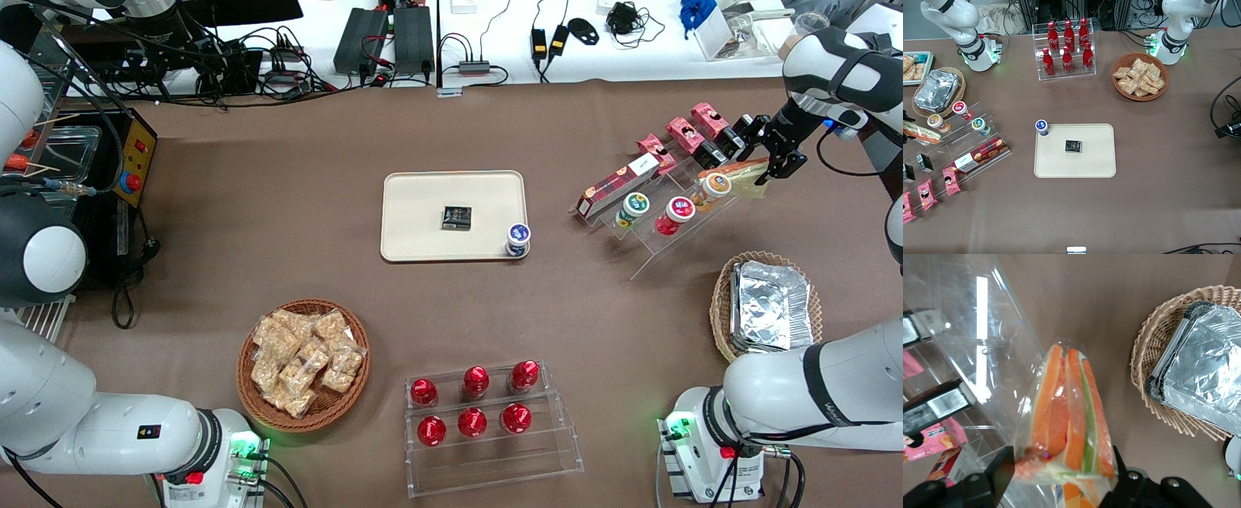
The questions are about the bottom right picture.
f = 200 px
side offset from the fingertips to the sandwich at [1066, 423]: 0.5 centimetres right
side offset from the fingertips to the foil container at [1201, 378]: 22.9 centimetres right
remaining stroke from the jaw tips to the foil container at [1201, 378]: 20.1 centimetres
